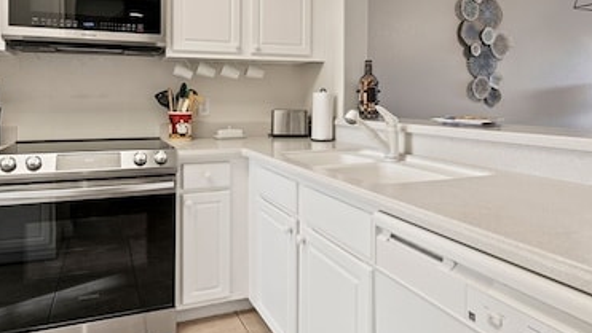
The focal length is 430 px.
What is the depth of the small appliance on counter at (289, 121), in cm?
274.4
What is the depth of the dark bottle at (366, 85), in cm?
244.3
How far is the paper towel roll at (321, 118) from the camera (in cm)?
253.7
